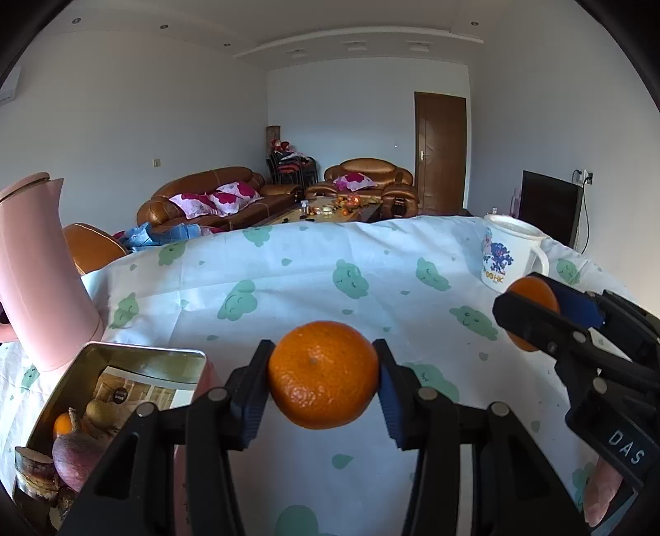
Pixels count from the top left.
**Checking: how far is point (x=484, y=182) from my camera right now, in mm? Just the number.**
2906

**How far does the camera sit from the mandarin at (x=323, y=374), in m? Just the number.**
0.087

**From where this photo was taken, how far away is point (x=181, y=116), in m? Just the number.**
2.205

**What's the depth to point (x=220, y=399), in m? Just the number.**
0.072

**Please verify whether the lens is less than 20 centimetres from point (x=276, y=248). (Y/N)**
N

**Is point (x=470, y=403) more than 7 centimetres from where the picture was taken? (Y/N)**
Y

